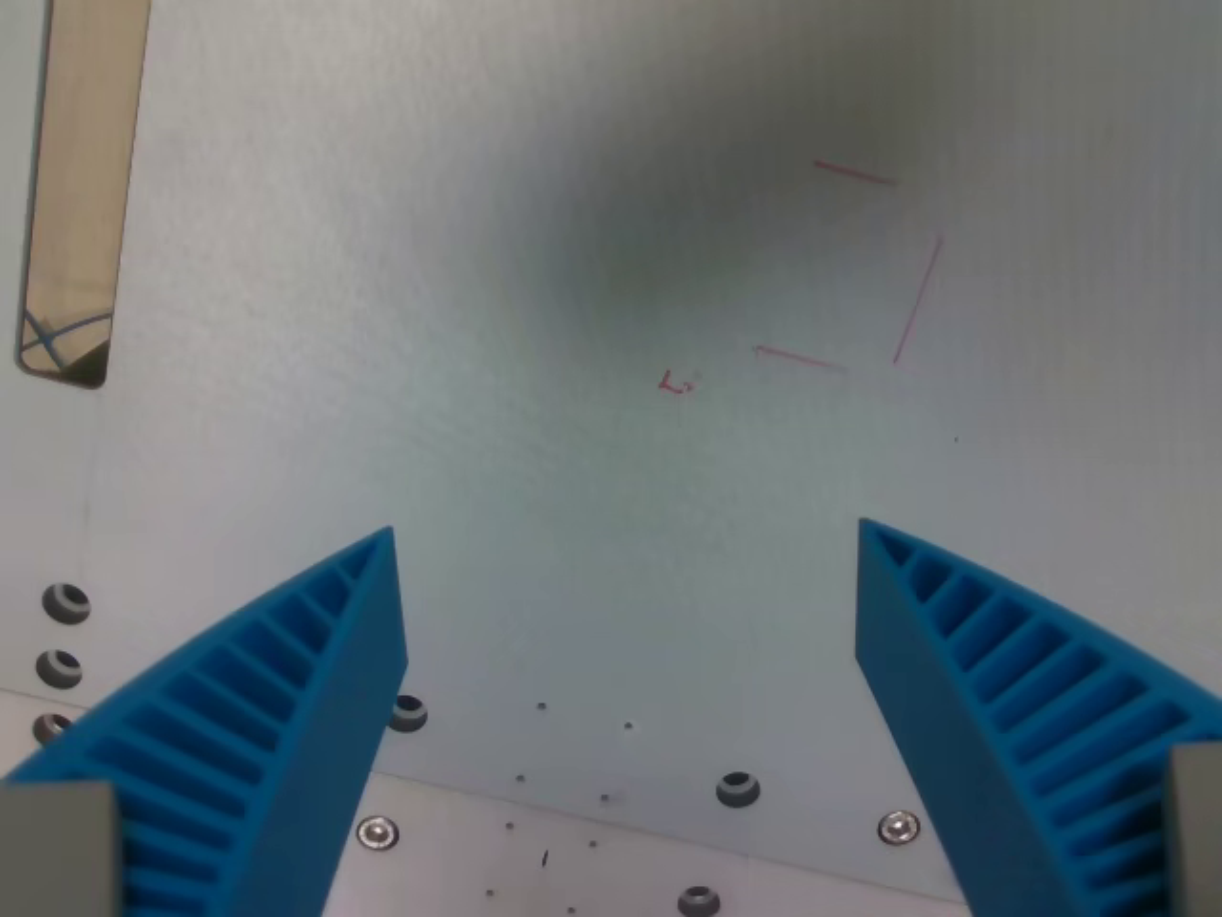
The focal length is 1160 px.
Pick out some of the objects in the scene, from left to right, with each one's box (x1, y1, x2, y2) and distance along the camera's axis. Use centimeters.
metal screw: [357, 816, 399, 852]; 48.9 cm
metal screw: [878, 810, 920, 846]; 49.0 cm

